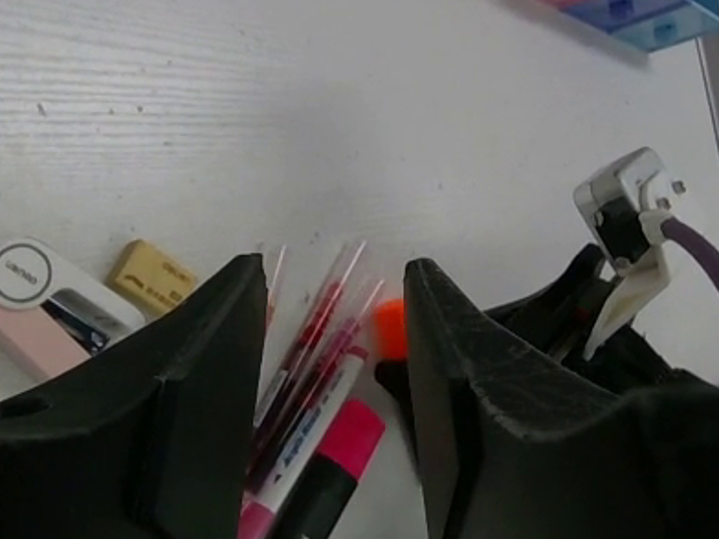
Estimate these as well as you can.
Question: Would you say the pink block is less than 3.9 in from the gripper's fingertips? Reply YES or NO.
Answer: NO

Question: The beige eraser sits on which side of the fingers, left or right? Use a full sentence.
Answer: In this image, the beige eraser sits on the gripper's left.

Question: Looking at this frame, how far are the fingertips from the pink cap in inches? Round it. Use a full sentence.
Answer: Distance from the claw tips to the pink cap is estimated at 9 in.

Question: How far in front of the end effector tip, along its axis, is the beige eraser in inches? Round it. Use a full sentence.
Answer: For the fingertips to be even with the beige eraser, the arm must advance 3 in.

